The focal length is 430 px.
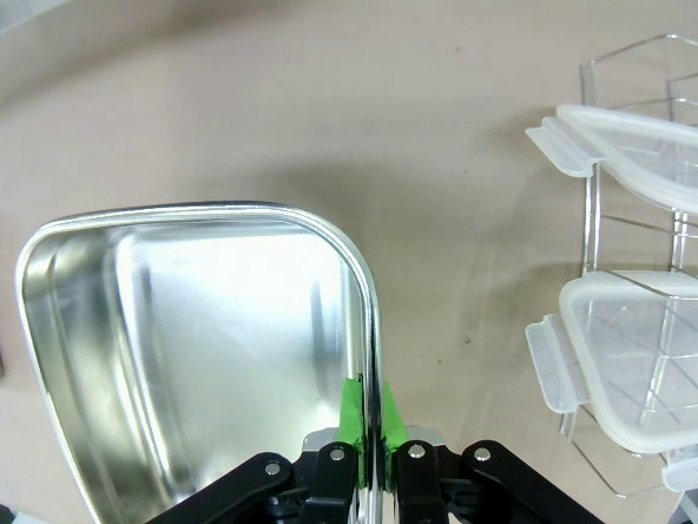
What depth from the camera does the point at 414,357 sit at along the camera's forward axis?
12.18 inches

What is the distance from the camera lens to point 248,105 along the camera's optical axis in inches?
11.01

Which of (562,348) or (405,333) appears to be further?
(405,333)

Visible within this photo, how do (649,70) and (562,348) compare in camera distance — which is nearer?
(562,348)

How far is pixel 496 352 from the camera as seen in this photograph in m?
0.304

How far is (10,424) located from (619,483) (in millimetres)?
670

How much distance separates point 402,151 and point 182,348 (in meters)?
0.207

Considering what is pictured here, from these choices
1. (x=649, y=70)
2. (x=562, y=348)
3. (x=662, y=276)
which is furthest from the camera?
(x=662, y=276)

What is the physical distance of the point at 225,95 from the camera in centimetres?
27.9

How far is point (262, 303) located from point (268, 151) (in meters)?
0.105

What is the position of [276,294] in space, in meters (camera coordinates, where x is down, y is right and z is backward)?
(0.022, -0.048, -0.282)

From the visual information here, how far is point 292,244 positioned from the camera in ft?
0.931

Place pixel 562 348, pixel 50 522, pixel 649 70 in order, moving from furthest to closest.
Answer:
pixel 50 522 → pixel 649 70 → pixel 562 348

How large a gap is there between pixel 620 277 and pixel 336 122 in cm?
23.6

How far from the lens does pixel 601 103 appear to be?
26.1cm

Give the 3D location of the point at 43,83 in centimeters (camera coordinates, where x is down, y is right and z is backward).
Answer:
(-15.8, -26.4, -28.1)

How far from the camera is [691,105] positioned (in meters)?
0.252

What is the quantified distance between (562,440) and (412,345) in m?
0.169

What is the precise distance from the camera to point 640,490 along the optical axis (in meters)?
0.326

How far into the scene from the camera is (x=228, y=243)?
275mm

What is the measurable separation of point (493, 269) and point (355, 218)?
0.104 metres

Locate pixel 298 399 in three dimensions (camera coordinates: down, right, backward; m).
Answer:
(0.100, -0.037, -0.301)
